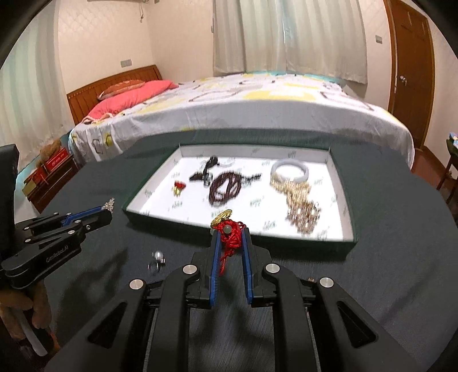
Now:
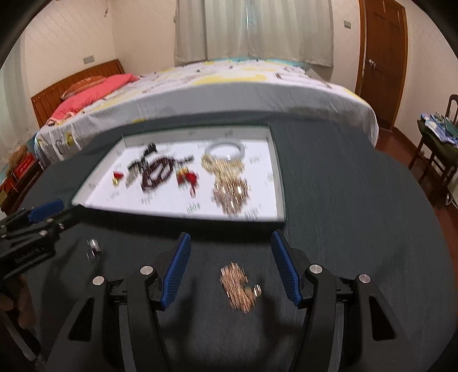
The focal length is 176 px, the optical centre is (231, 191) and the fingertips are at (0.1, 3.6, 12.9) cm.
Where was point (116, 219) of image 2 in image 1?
[181, 231]
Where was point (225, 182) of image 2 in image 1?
[297, 203]
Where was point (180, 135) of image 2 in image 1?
[243, 151]
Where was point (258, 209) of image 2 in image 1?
[328, 230]
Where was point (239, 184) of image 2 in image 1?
[311, 205]
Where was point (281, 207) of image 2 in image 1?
[349, 229]
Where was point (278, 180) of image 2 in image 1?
[344, 203]
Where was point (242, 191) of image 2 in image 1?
[314, 213]
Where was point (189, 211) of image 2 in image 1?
[265, 229]
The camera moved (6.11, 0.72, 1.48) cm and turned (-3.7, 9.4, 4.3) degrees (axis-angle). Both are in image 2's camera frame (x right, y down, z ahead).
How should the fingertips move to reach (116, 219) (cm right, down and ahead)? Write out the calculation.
Match in image 1: (181, 231)
Lens distortion: too large to triangulate
Estimated depth: about 19.0 cm
Right of the camera: about -14.8 cm
Down from the camera: about 3.6 cm
Offset = (right, down, depth) - fingertips = (-14.8, 3.6, 19.0) - (0.1, 3.6, 12.9) = (-14.9, 0.0, 6.1) cm
Between the fingers? no
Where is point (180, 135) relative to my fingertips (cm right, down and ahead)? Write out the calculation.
Match in image 1: (243, 151)
Lens distortion: too large to triangulate
Estimated depth: about 32.5 cm
Right of the camera: about -10.0 cm
Down from the camera: about -11.2 cm
Offset = (right, down, depth) - fingertips = (-10.0, -11.2, 32.5) - (0.1, 3.6, 12.9) = (-10.1, -14.8, 19.6) cm
Between the fingers? no
